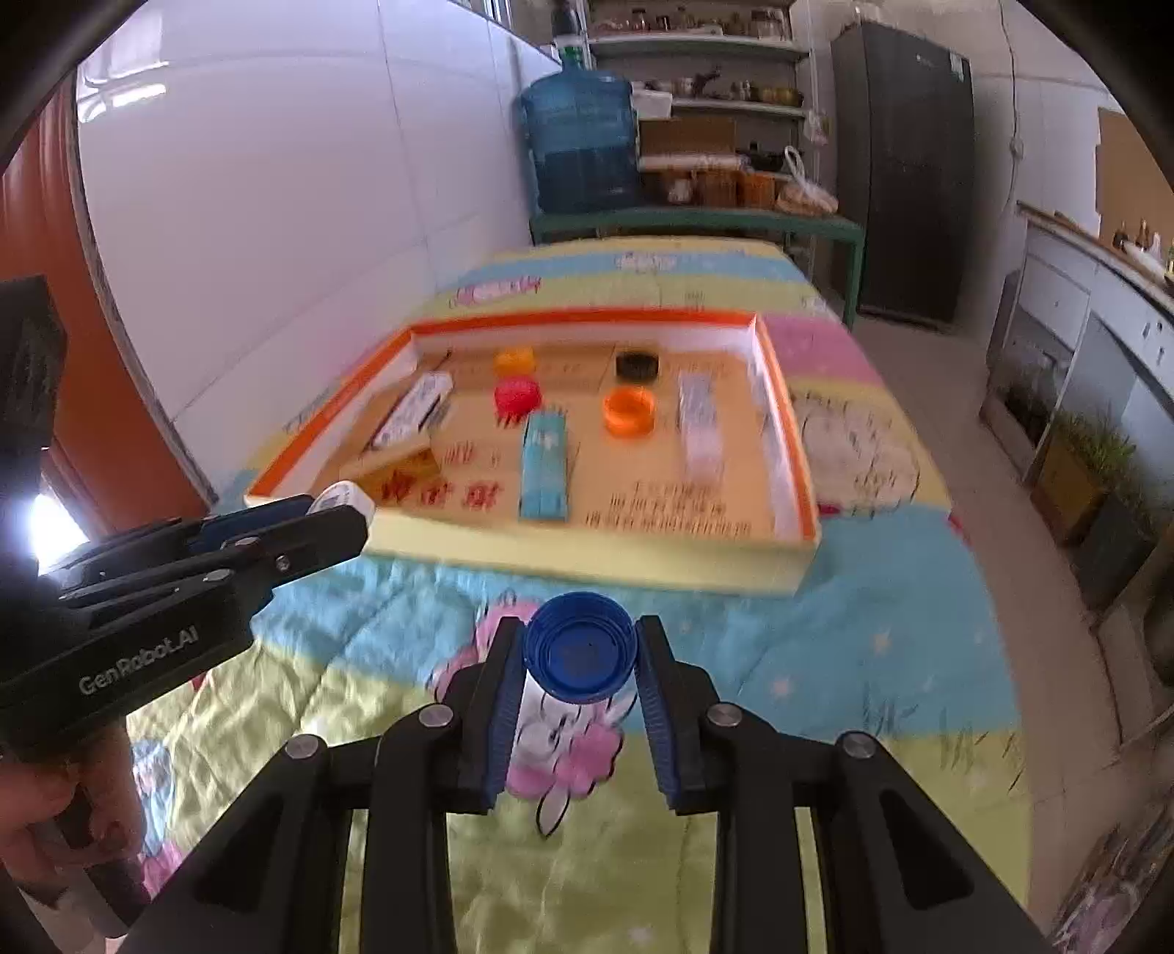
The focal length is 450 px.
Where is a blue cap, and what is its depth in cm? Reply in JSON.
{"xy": [580, 637], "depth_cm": 12.0}
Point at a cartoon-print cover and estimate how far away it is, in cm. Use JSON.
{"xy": [886, 641], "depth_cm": 15.0}
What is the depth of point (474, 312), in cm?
45.4
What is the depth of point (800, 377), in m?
0.291
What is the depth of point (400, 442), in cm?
24.8
